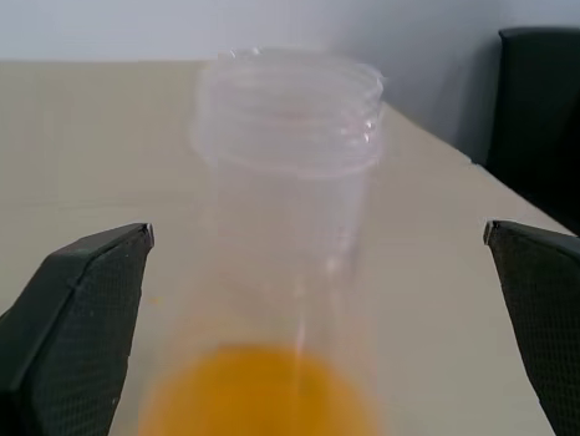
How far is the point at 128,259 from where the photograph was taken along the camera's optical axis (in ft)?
0.284

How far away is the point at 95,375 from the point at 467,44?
954 mm

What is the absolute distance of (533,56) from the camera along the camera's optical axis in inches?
32.83

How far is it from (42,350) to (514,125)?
2.932ft

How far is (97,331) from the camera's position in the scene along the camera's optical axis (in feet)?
0.233

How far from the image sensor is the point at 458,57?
0.897 meters

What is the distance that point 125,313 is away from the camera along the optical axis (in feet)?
0.272

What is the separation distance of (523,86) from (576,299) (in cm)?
87.3

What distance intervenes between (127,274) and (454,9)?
91.1 cm

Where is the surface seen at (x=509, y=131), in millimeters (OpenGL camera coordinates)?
(377, 148, -837)

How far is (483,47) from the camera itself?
2.957 ft

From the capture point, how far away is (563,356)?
0.075m

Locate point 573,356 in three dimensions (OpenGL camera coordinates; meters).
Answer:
(0.042, -0.021, -0.073)

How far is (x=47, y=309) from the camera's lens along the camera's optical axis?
0.207ft
